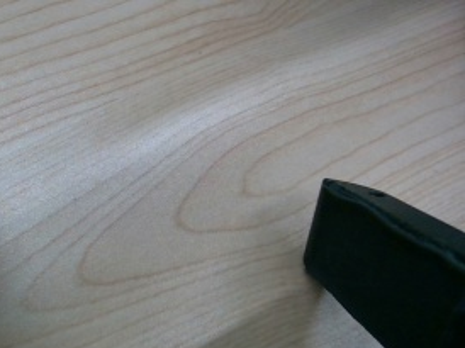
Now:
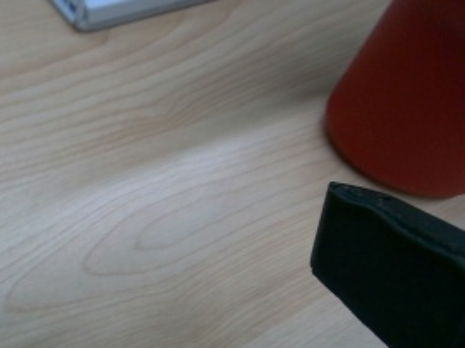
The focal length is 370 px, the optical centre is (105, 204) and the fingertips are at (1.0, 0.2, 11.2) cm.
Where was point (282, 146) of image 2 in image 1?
[423, 51]
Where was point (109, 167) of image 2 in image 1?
[193, 86]
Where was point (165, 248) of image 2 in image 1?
[281, 194]
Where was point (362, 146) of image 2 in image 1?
out of view
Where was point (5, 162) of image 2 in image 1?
[54, 83]
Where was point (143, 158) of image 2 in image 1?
[237, 73]
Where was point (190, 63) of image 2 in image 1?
out of view
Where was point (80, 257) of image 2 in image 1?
[171, 208]
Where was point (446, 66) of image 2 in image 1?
out of view
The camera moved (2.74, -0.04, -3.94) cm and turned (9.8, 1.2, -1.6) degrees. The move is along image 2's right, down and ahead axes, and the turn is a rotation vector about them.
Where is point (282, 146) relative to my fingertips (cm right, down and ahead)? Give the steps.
Same point in image 1: (423, 51)
Lens distortion: small
With the camera's turn undone = (423, 51) rotated by (-9.8, -1.2, 1.6) degrees = (397, 131)
Shift in x = 397 − 282 = 115 px
Pixels from centre = 397 − 105 = 292 px
Depth = (focal length × move right − pixels from centre × move ahead) / shift = (370 × 2.74 − 292 × (-3.94)) / 115 = (1013.8 − (-1150.48)) / 115 = 2164.28 / 115 = 18.8 cm
Right of the camera = (x − centre x) × depth / focal length = (282 − 105) × 18.8 / 370 = 9.0 cm
Down from the camera = (y − centre y) × depth / focal length = (146 − 204) × 18.8 / 370 = -2.9 cm
From the fingertips = (right, down, depth) − fingertips = (9.0, -2.9, 18.8) − (1.0, 0.2, 11.2) = (8.0, -3.1, 7.6) cm
If I closed now, would that point be between the fingertips? no
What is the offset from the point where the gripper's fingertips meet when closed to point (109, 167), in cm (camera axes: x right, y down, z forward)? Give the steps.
Same point in image 1: (193, 86)
Lens distortion: small
With the camera's turn undone = (193, 86) rotated by (-9.8, -1.2, 1.6) degrees = (184, 155)
Shift in x = 184 − 109 = 75 px
Pixels from centre = 184 − 105 = 79 px
Depth = (focal length × move right − pixels from centre × move ahead) / shift = (370 × 2.74 − 79 × (-3.94)) / 75 = (1013.8 − (-311.26)) / 75 = 1325.06 / 75 = 17.7 cm
Right of the camera = (x − centre x) × depth / focal length = (109 − 105) × 17.7 / 370 = 0.2 cm
Down from the camera = (y − centre y) × depth / focal length = (167 − 204) × 17.7 / 370 = -1.8 cm
From the fingertips = (right, down, depth) − fingertips = (0.2, -1.8, 17.7) − (1.0, 0.2, 11.2) = (-0.8, -2.0, 6.5) cm
If I closed now, would that point be between the fingertips? no
